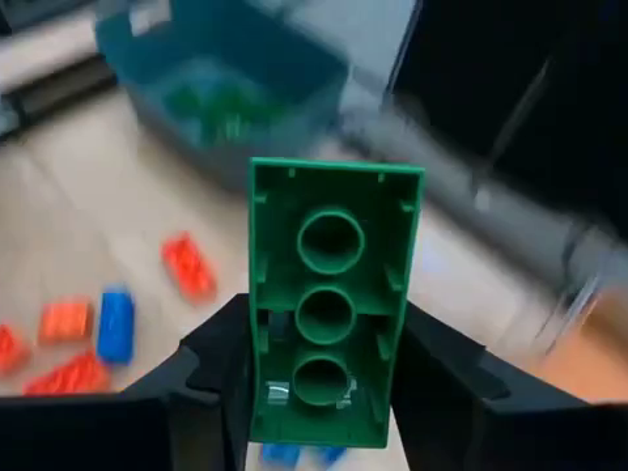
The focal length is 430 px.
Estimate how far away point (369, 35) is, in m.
2.13
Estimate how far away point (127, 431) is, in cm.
3.5
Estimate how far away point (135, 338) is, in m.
0.40
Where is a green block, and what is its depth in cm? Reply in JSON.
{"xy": [323, 411], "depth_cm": 10.2}
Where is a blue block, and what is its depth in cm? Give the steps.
Pixel: (117, 329)
Edge pixels: (114, 363), (118, 287)
Span in the image = sqrt((118 - 114)**2 + (363 - 287)**2) = 76 px
True span ~ 6.8 cm
Distance from the camera = focal length * true span / span in the image = 430 * 6.8 / 76 = 38.5 cm
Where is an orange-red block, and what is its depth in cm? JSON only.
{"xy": [3, 352], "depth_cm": 36.3}
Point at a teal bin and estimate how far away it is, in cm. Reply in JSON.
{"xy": [233, 83], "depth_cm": 60.4}
